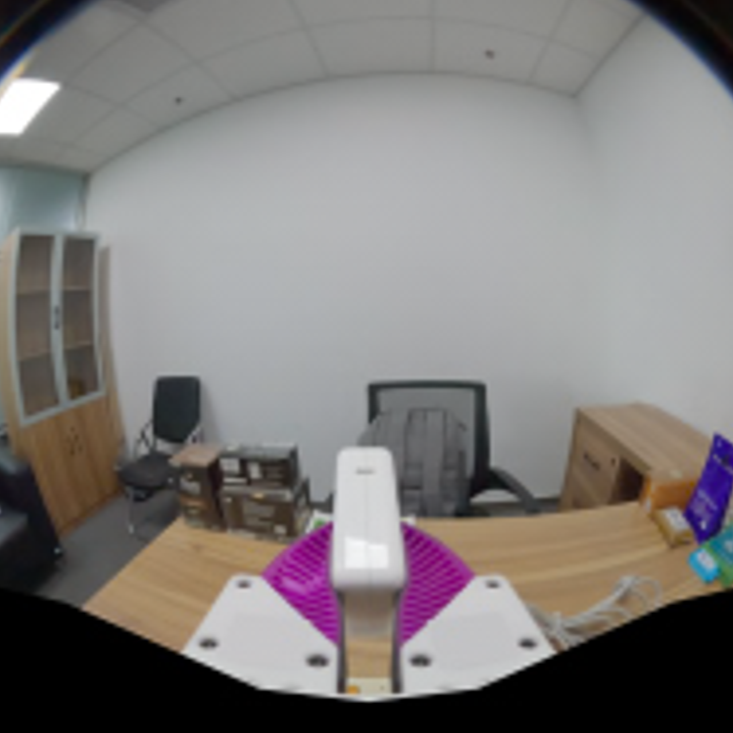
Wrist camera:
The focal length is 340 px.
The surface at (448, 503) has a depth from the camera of 91.8cm.
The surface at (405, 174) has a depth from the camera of 150.8cm.
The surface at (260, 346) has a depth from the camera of 173.6cm.
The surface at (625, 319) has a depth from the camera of 138.8cm.
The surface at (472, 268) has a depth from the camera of 155.0cm.
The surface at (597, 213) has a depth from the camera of 140.0cm.
